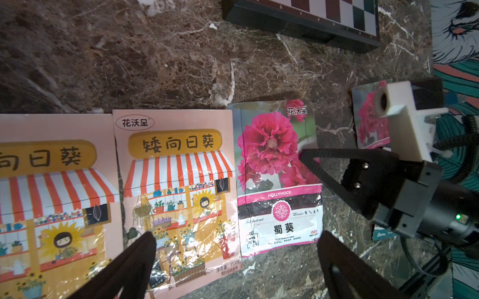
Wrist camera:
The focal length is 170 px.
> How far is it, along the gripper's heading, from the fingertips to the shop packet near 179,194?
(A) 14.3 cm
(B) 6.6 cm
(B) 6.6 cm
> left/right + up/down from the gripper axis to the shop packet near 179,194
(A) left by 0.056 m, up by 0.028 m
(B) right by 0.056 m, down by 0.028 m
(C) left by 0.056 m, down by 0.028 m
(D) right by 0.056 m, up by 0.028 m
(C) left by 0.056 m, down by 0.028 m
